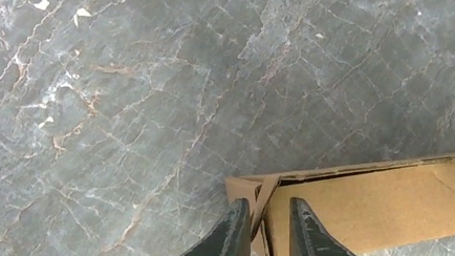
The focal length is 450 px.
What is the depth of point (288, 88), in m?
0.31
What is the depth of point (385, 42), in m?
0.33
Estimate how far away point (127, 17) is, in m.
0.30
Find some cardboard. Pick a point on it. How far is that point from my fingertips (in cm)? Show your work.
Where the fingertips would meet: at (268, 209), depth ~ 14.9 cm
Cardboard: at (389, 204), depth ~ 17.0 cm
Ahead = object depth - fingertip depth = 17.0 - 14.9 = 2.1 cm
Right of the fingertips ~ 4.5 cm
Down from the fingertips ~ 0.1 cm
Distance = sqrt(ahead**2 + right**2 + down**2) = sqrt(2.1**2 + 4.5**2 + 0.1**2) = 5.0 cm
